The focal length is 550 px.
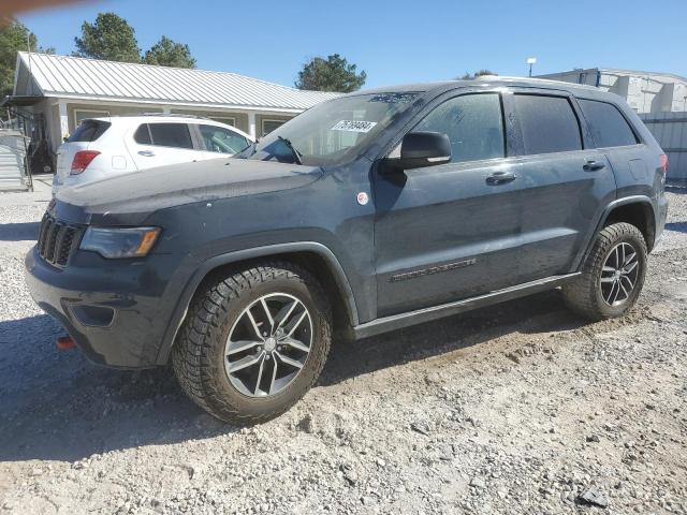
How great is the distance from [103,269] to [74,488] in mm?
996

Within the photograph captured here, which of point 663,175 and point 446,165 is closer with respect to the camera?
point 446,165

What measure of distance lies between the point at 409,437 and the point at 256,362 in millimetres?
893

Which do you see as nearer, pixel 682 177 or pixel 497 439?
pixel 497 439

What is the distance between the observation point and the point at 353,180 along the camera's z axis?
10.1 feet

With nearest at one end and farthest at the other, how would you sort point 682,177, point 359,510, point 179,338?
1. point 359,510
2. point 179,338
3. point 682,177

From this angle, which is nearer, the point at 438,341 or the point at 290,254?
the point at 290,254

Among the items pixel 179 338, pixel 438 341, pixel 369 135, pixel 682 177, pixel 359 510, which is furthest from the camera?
pixel 682 177

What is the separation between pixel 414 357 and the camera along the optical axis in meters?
3.86

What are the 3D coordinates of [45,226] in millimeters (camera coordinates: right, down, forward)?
(-1713, -176, 3168)

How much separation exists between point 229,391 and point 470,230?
177 centimetres

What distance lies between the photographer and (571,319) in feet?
15.2

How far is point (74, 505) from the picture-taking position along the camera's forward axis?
7.82 feet

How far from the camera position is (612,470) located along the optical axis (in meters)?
2.58

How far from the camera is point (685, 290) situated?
17.7 feet

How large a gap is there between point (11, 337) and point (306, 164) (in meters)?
2.70

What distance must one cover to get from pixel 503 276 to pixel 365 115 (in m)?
1.43

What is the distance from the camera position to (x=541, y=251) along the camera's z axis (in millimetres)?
3889

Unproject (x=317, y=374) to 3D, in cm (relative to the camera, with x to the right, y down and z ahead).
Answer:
(-15, 67, 314)

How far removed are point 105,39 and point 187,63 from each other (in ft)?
32.9

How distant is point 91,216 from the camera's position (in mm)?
2670

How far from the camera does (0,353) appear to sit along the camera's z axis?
152 inches

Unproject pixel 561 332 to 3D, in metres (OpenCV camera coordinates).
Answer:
(1.73, 0.59, 4.36)
